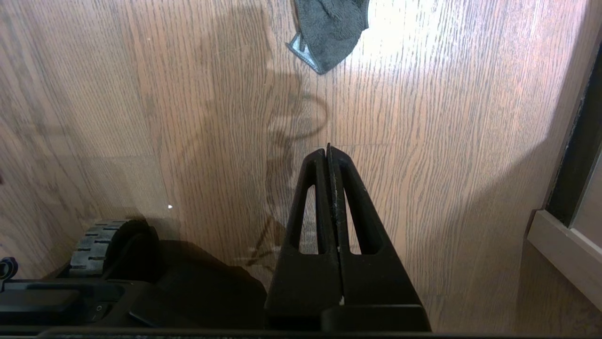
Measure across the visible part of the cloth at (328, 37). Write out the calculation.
Real size ≈ 8.7 cm
Endpoints: (293, 37), (360, 37)
Apparent size = 360 − 293 = 67 px
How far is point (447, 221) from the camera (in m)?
0.52
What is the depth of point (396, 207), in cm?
50.6
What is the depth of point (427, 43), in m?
0.41
